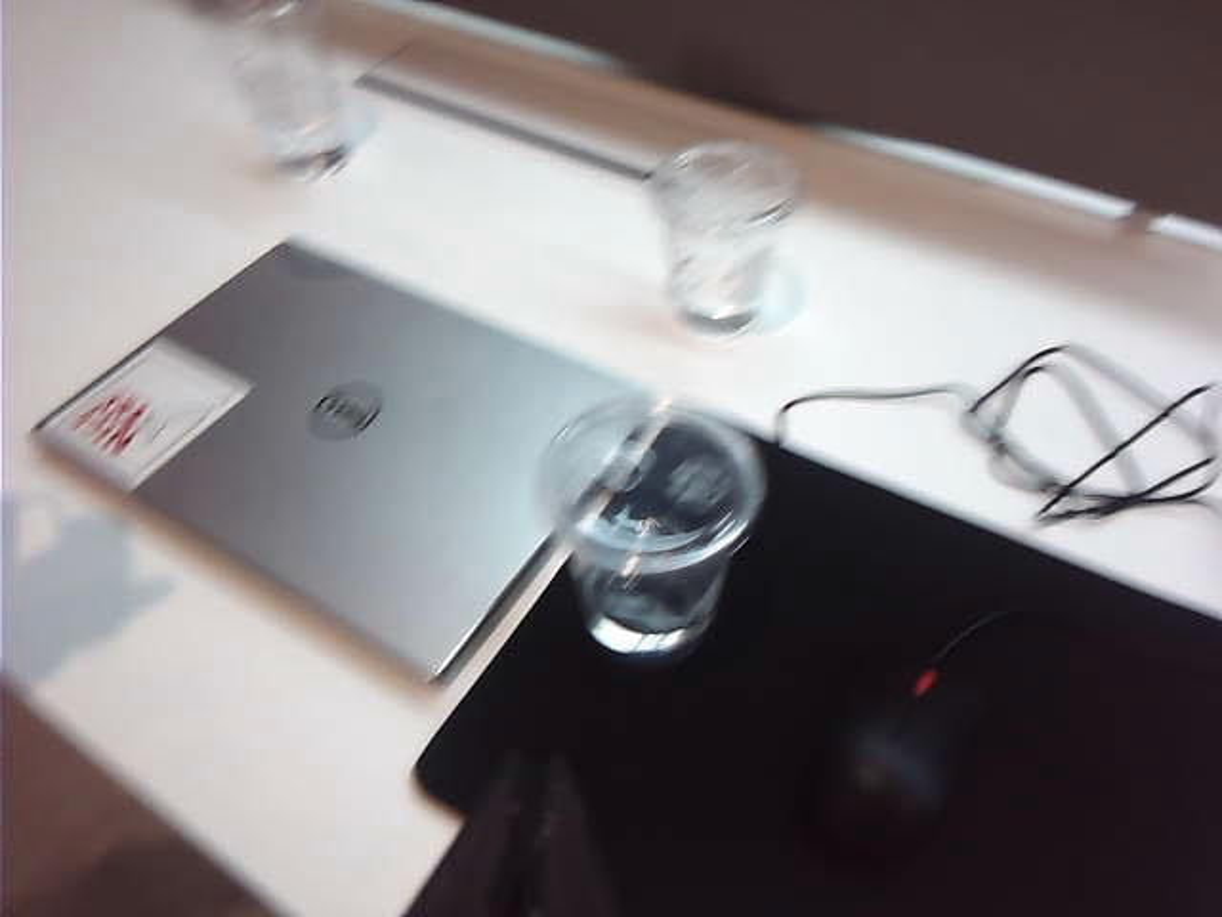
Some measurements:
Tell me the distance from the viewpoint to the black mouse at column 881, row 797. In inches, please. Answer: The black mouse at column 881, row 797 sits about 14.9 inches away.
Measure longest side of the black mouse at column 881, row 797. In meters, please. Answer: Maybe 0.092 meters.
